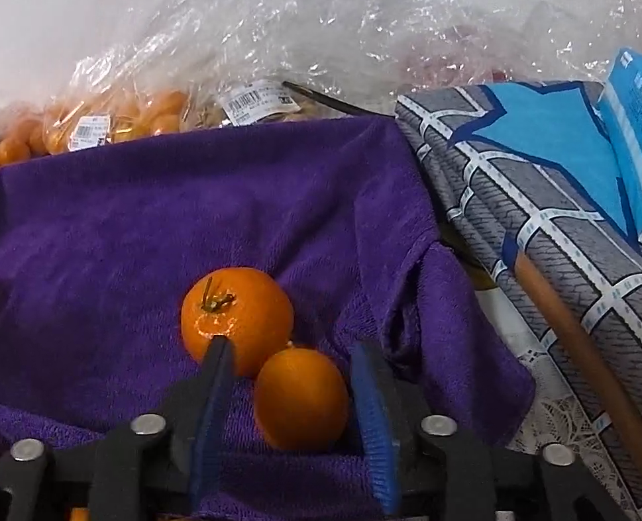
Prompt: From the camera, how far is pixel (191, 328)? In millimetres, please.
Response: 140

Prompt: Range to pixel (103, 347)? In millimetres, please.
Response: 171

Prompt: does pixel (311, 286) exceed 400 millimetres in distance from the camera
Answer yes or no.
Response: No

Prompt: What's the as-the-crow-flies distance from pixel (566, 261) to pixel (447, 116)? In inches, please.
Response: 4

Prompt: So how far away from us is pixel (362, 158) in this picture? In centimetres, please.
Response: 23

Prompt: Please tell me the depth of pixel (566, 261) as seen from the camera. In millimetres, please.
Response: 129

